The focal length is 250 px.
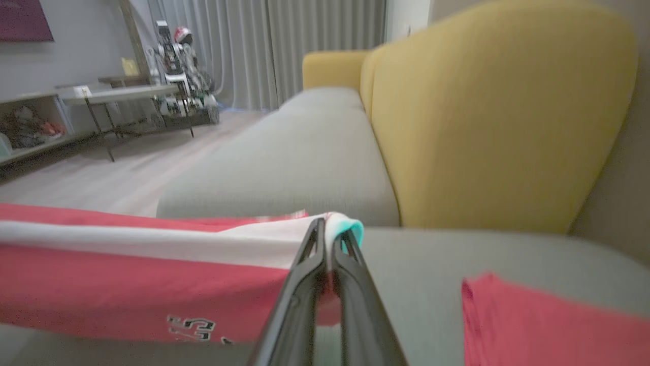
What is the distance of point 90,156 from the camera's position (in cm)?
192.3

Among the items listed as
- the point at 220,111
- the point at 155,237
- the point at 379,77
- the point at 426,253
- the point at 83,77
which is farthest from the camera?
the point at 220,111

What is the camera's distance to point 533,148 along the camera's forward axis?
391 mm

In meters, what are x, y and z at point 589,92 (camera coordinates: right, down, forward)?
(0.382, -0.131, 0.349)

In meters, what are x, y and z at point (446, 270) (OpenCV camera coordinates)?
(0.145, 0.106, 0.301)

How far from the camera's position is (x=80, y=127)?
77.09 inches

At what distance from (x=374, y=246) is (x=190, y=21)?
12.946 feet

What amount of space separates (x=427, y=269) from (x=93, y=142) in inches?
118.86

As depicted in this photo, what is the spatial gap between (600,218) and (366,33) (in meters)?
3.276

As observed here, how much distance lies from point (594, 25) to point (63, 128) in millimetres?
2851

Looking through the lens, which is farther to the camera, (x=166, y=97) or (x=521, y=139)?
(x=166, y=97)

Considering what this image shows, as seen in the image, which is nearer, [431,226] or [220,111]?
[431,226]

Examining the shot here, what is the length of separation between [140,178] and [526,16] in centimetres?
184.6

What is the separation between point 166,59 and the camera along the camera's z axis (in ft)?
7.730

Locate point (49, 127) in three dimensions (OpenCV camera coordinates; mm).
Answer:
(-2102, -420, 1819)

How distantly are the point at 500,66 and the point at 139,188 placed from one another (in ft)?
5.466

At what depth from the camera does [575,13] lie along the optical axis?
0.341m

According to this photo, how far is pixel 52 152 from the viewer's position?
204.2 centimetres

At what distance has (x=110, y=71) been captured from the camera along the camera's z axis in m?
2.531

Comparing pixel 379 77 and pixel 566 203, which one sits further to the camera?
pixel 379 77

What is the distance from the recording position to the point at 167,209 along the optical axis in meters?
0.582

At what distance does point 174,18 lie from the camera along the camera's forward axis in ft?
10.307

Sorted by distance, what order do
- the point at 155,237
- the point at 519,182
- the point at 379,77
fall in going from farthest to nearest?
the point at 379,77 > the point at 519,182 > the point at 155,237
